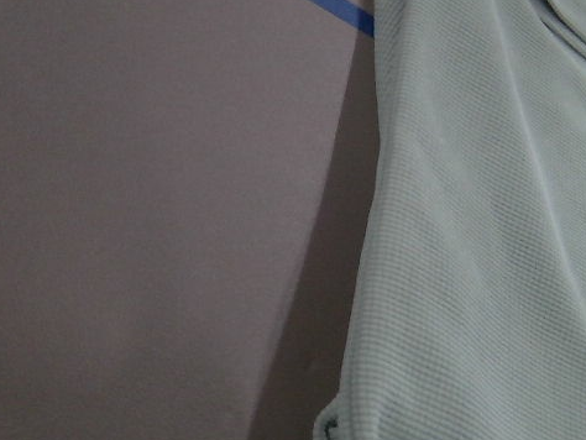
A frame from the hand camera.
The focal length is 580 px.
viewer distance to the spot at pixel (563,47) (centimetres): 28.4
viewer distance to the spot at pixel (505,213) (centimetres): 22.1
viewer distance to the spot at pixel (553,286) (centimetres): 22.0
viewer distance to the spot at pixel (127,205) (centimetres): 16.9
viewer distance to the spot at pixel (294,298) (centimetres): 18.3
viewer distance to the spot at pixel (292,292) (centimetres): 18.3
